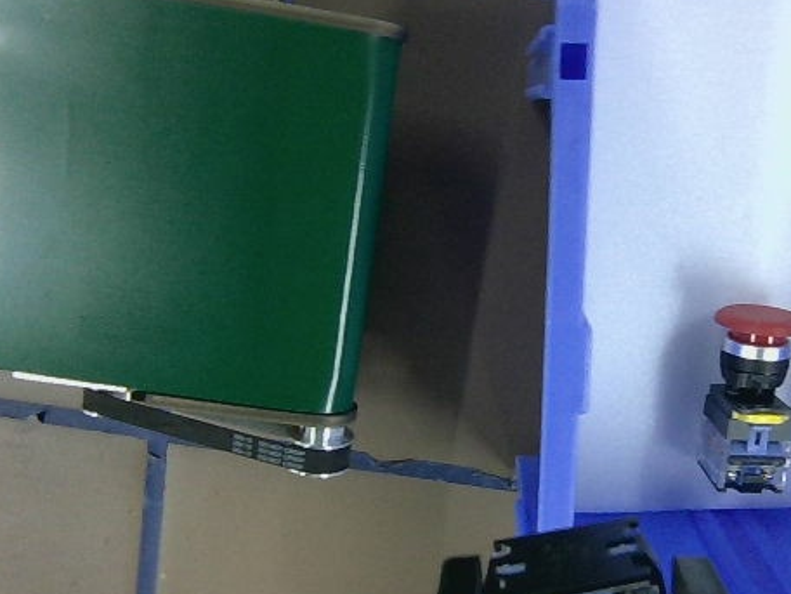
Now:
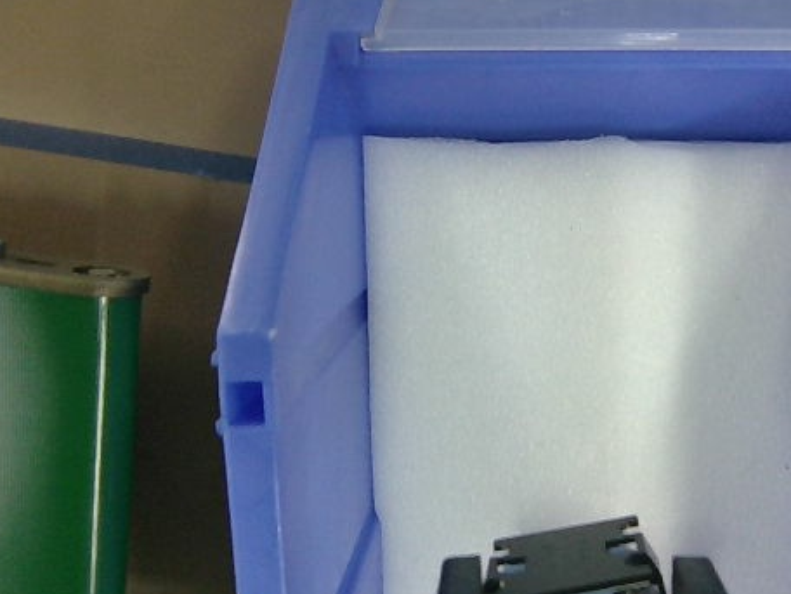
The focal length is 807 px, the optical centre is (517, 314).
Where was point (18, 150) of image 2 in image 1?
out of view
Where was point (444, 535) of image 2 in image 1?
[616, 278]
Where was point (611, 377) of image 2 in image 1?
[762, 144]
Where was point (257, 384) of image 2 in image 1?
[584, 47]
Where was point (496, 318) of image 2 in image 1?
[673, 89]
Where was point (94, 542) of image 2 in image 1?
[357, 250]
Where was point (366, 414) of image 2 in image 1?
hidden
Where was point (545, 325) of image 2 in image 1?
[712, 96]
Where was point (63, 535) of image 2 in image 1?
[334, 242]
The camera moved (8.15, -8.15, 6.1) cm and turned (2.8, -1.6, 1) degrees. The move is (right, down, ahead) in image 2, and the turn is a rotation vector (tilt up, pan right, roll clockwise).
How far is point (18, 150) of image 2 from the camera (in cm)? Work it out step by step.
Match in image 1: out of view, so can't triangulate
Estimated depth ≈ 30.0 cm
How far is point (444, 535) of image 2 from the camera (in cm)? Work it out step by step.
Match in image 1: (616, 278)
Lens distortion: small
Corrected for the turn = (616, 278) rotated by (-2.8, 1.6, -1) degrees = (639, 315)
Disparity in y = 315 - 535 = -220 px
Pixels from centre = 315 - 314 = 1 px
Depth = (focal length * move down - pixels from centre * move ahead) / disparity = (807 * (-8.15) - 1 * 6.1) / (-220) = (-6577.05 - 6.1) / (-220) = -6583.15 / (-220) = 29.9 cm
